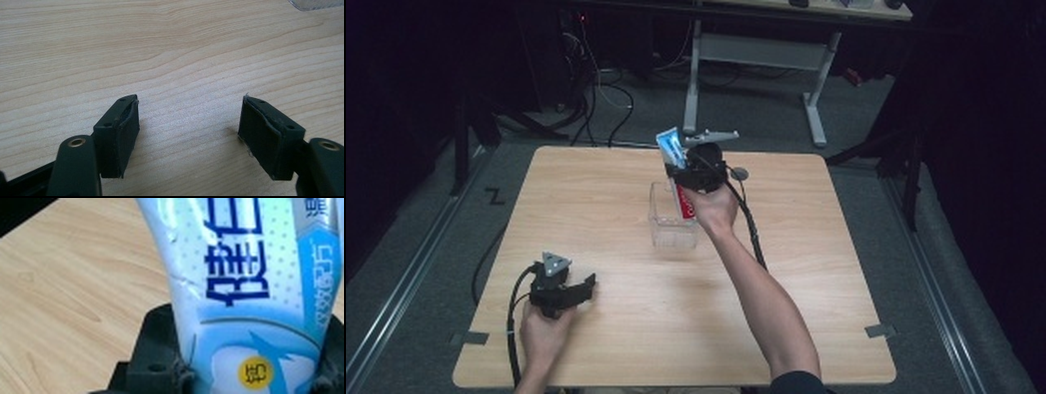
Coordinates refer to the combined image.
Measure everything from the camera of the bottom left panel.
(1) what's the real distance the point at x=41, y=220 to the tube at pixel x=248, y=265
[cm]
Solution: Approximately 43.5 cm.
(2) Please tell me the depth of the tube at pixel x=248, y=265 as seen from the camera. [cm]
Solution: Looks like 7.9 cm.
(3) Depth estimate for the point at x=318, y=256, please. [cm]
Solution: About 7.9 cm from the camera.
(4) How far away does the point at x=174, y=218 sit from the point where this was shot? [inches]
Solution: I'd estimate 3.2 in.
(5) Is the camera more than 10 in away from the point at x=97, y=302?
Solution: yep
